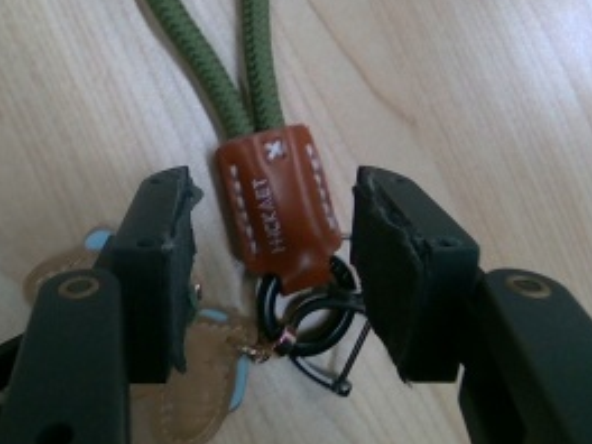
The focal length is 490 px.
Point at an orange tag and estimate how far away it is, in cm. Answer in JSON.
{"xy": [270, 162], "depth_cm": 11.3}
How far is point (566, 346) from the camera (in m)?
0.057
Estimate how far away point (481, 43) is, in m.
0.140
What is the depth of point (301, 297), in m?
0.122
